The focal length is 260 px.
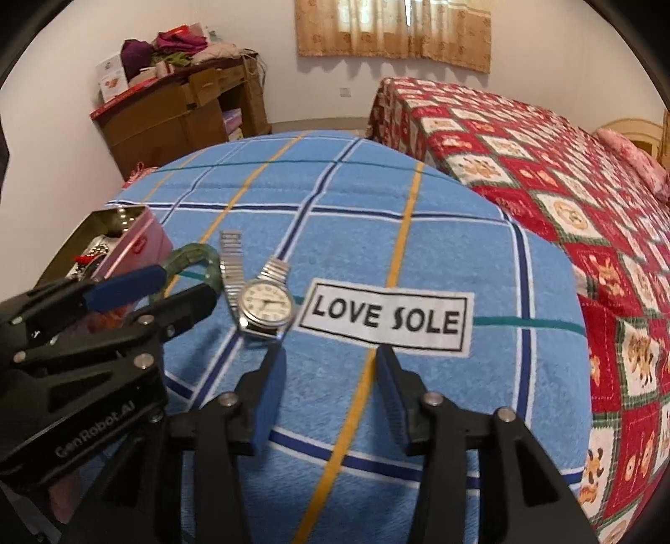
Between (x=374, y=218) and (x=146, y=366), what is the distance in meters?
0.165

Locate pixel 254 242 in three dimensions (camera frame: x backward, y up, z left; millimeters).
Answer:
(-188, 33, 55)

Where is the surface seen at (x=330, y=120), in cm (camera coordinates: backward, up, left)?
(-183.5, 138.5, -2.9)

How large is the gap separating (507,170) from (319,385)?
0.347 metres

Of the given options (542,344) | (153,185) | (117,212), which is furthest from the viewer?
(153,185)

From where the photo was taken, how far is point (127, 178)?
101.4cm

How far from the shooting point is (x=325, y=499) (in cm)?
8.5

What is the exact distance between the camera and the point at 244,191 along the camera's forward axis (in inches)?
9.05

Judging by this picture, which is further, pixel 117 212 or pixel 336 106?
pixel 336 106

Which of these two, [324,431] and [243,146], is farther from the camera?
[243,146]

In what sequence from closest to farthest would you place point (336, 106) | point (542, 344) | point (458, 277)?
point (542, 344), point (458, 277), point (336, 106)

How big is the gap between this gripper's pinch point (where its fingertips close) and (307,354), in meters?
0.012

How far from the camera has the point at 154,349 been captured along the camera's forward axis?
74 mm

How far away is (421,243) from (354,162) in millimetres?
126

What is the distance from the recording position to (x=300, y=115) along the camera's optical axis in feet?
5.948

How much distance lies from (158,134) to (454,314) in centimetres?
133.1

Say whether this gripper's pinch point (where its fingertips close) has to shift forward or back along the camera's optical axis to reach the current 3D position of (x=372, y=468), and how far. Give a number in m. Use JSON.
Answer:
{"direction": "back", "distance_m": 0.038}

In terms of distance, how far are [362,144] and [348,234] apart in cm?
16.0

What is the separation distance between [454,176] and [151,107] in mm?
1235

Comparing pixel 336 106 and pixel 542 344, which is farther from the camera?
pixel 336 106

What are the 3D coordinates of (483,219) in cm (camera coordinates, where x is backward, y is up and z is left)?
(-14.7, 4.5, -10.6)

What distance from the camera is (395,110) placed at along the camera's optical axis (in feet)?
2.136

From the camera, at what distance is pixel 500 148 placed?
0.298 m

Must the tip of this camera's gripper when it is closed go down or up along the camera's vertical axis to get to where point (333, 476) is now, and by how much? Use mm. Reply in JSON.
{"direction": "down", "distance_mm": 49}

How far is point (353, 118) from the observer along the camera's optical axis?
1.807m

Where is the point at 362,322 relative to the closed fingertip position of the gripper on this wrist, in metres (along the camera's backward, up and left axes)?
(-0.009, 0.017, -0.018)

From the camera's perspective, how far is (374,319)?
137 mm
